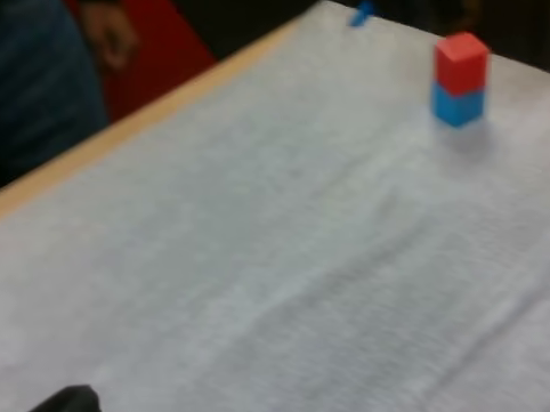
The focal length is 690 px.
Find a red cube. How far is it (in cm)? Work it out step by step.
Pixel: (462, 54)
Opposite edges: (462, 33), (462, 94)
Span in pixels = 94 - 33 = 61 px
Actual span ≈ 5.9 cm
Depth = focal length * actual span / span in pixels = 690 * 5.9 / 61 = 66.7 cm
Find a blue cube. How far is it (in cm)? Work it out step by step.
Pixel: (458, 111)
Opposite edges: (433, 101), (483, 111)
Span in pixels = sqrt((483 - 433)^2 + (111 - 101)^2) = 51 px
Actual span ≈ 5.2 cm
Depth = focal length * actual span / span in pixels = 690 * 5.2 / 51 = 70.4 cm
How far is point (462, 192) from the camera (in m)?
0.640
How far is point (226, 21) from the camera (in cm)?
120.6
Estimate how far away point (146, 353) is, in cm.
54.7
